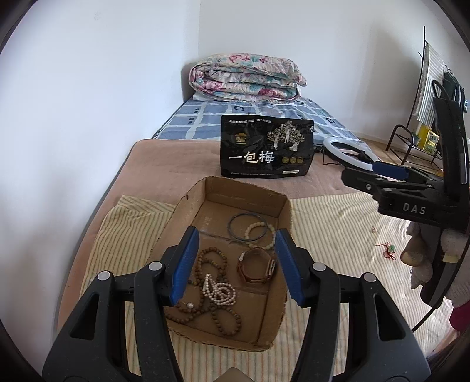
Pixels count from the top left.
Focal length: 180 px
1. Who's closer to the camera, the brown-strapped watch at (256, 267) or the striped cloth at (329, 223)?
It looks like the brown-strapped watch is nearer.
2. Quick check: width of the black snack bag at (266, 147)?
15.3 cm
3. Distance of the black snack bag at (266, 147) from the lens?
42.7 cm or so.
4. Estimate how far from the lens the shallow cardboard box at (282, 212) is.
32.6 cm.
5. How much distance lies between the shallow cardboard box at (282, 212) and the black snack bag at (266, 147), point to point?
Roughly 17.4 cm.
